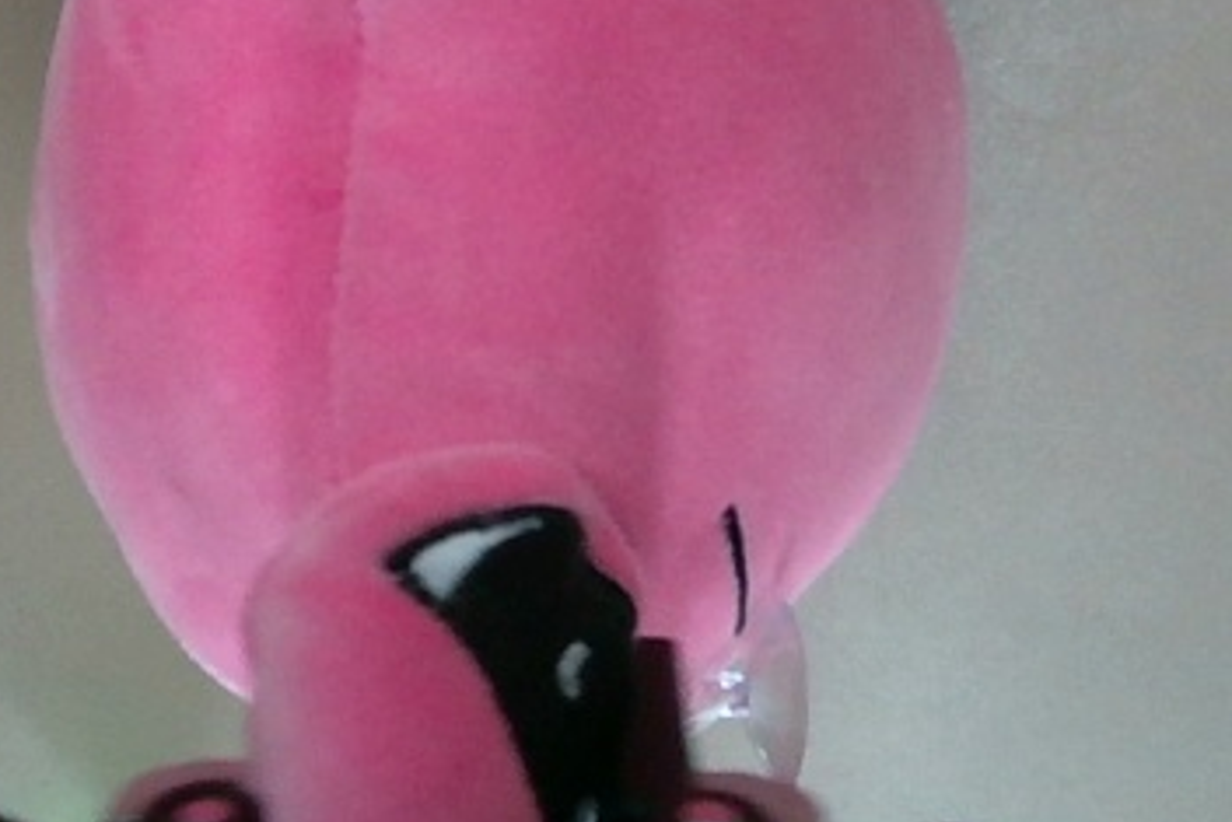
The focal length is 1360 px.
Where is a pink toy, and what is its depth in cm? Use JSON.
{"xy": [505, 173], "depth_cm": 14.2}
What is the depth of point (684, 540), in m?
0.145
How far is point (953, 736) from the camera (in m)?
0.433
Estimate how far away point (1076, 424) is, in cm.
32.0
